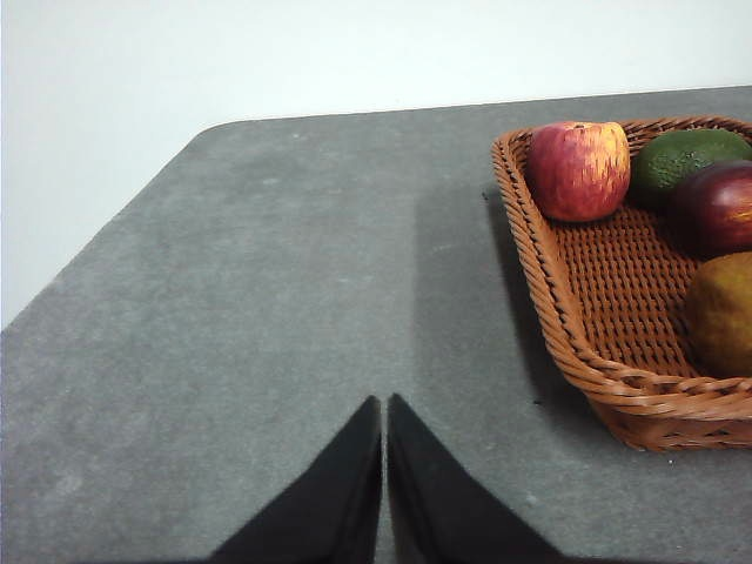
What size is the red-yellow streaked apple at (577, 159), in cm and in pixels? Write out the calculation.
True size ≈ 6.7 cm
Edges: (577, 122), (577, 221)
Size in the image = 221 − 122 = 99 px
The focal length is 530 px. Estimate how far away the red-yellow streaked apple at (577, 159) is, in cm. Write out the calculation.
Depth = focal length × true size ÷ size in the image = 530 × 6.7 ÷ 99 = 35.9 cm
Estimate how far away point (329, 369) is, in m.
0.303
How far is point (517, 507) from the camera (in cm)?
22.5
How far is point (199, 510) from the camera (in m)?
0.235
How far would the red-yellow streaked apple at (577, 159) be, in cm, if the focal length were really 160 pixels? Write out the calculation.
Depth = focal length × true size ÷ size in the image = 160 × 6.7 ÷ 99 = 10.8 cm
